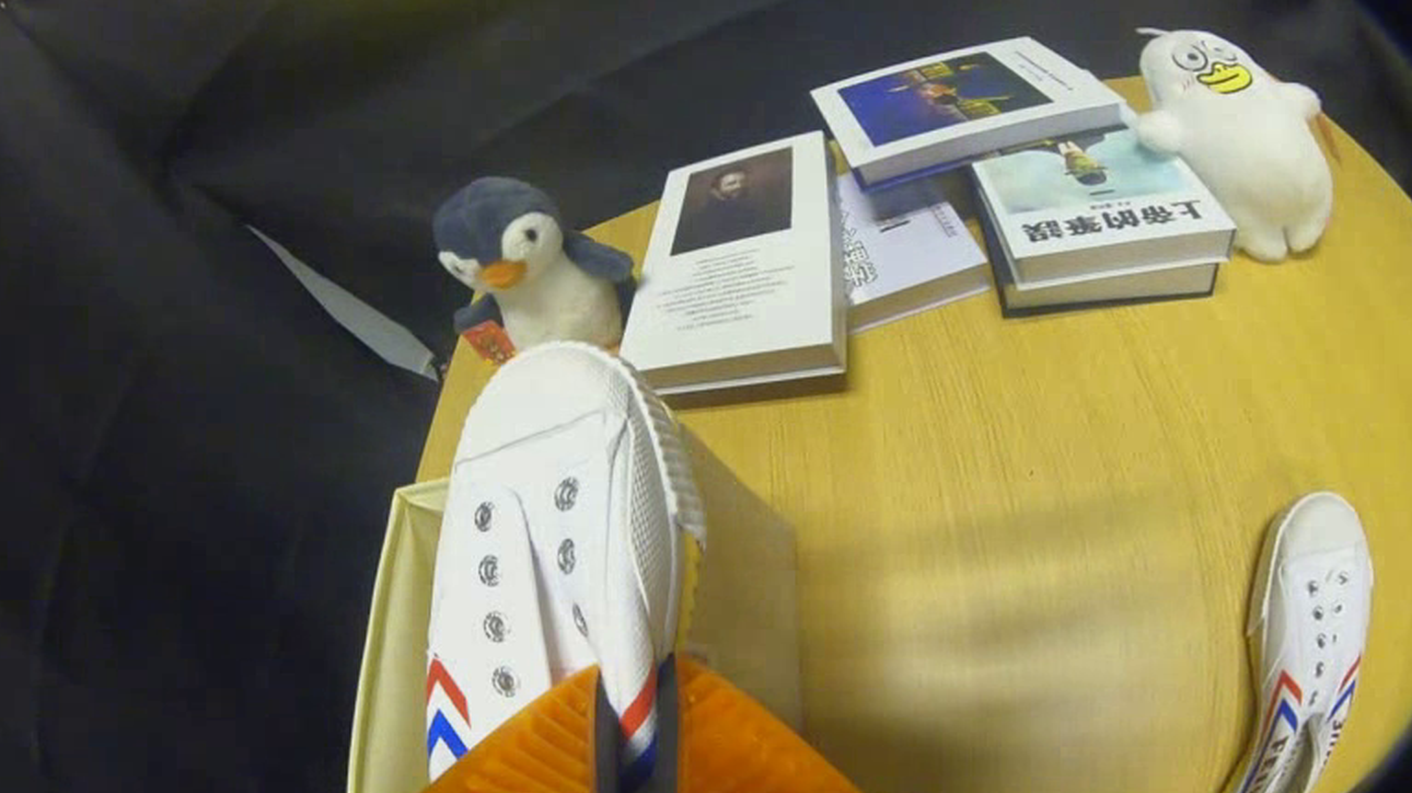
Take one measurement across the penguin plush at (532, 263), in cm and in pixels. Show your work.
True span ≈ 15.5 cm
Opposite edges: (440, 263), (632, 263)
Span in the image = 632 - 440 = 192 px
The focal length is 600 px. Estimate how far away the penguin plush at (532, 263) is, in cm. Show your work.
Depth = focal length · true span / span in the image = 600 · 15.5 / 192 = 48.4 cm
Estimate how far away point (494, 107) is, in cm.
64.3
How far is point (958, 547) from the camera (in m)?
0.313
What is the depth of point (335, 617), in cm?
85.5
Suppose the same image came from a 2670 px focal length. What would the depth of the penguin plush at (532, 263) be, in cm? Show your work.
Depth = focal length · true span / span in the image = 2670 · 15.5 / 192 = 215.5 cm
